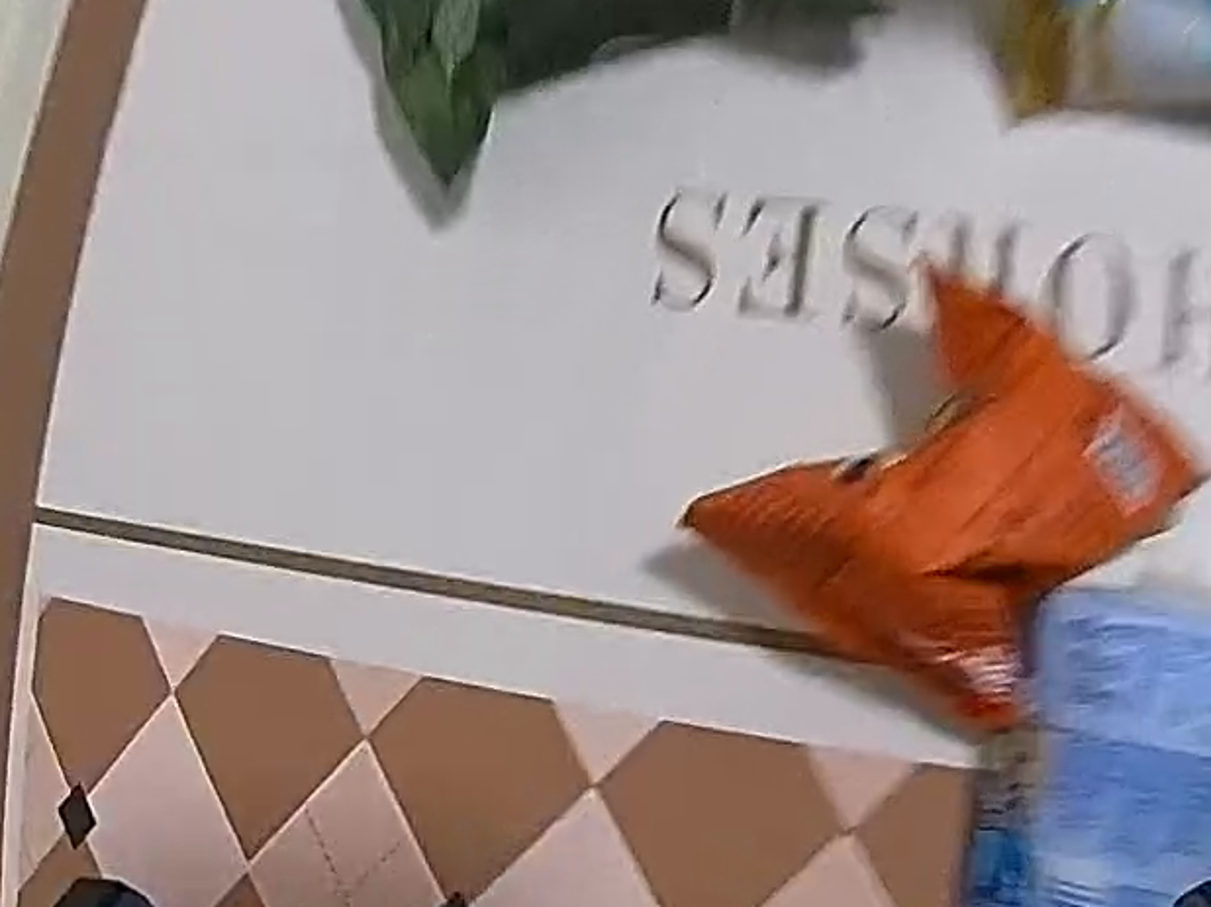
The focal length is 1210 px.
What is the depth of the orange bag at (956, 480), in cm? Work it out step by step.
Real size ≈ 7.8 cm
Opposite edges: (827, 644), (1064, 344)
Size in the image = √((1064 − 827)² + (644 − 344)²) = 382 px
Depth = focal length × real size ÷ size in the image = 1210 × 7.8 ÷ 382 = 24.7 cm
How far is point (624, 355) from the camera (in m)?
0.272
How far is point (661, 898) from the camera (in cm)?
26.0
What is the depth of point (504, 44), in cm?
26.6
